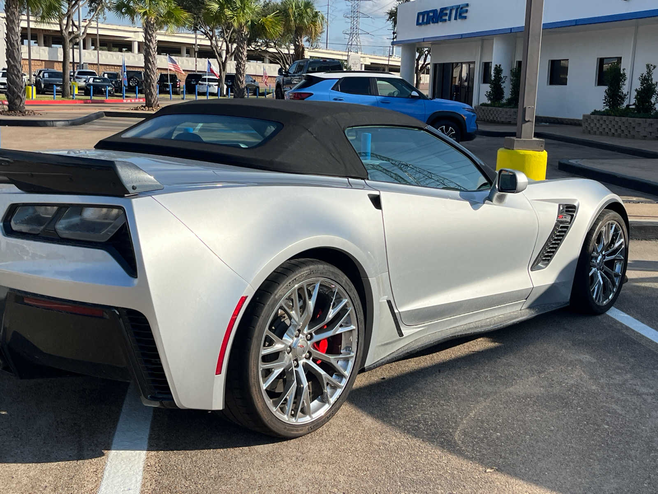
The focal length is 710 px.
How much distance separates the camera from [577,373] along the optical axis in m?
4.00

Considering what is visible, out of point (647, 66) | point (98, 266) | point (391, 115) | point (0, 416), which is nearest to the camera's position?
point (98, 266)

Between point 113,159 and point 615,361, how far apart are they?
9.88 ft

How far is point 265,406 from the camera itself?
9.61 ft

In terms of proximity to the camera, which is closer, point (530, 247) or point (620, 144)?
point (530, 247)

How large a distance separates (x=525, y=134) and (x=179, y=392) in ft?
23.8

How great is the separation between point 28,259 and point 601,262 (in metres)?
3.77

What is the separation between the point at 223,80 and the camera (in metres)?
54.2

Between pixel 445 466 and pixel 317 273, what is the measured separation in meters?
0.96

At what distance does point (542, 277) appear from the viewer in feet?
14.9

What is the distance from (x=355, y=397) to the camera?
11.8ft

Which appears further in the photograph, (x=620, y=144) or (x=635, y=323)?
(x=620, y=144)

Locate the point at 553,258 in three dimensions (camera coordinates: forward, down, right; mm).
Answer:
(4594, 73, 1445)

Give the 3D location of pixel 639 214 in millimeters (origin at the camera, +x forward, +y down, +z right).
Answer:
(8500, -389, 3697)

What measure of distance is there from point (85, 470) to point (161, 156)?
1550 millimetres

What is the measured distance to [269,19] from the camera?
34.8m

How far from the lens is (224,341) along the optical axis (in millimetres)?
2748

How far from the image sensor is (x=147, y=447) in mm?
3033

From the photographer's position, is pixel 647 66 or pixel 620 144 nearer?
pixel 620 144

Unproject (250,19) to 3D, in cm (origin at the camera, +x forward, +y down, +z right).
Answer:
(3347, -1066, -367)

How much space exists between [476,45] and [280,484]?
32.3 metres

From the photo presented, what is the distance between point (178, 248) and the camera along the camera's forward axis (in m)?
2.62

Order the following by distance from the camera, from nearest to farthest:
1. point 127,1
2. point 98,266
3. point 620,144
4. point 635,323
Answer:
1. point 98,266
2. point 635,323
3. point 620,144
4. point 127,1
